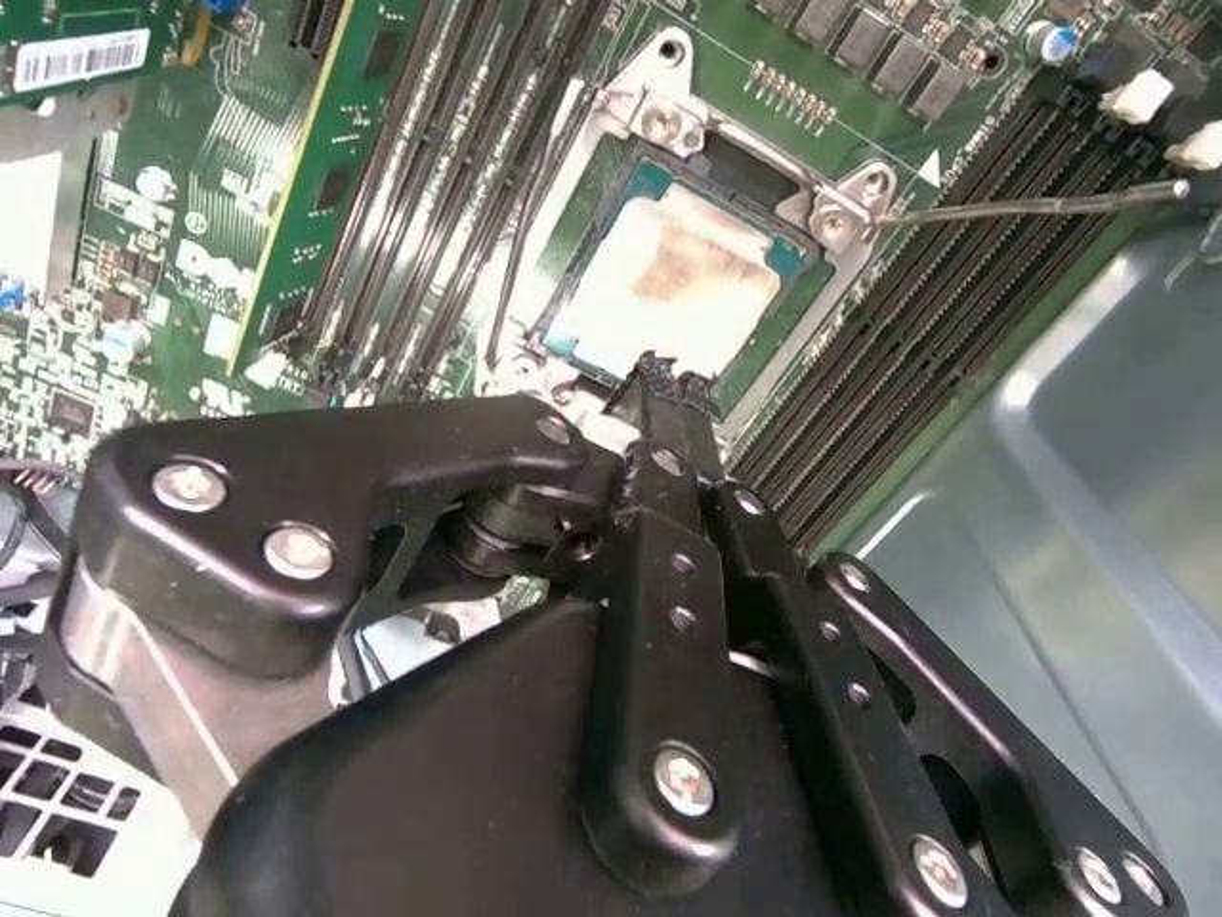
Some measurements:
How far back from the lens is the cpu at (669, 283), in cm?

18.2 cm

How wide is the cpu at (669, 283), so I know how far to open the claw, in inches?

1.7 in

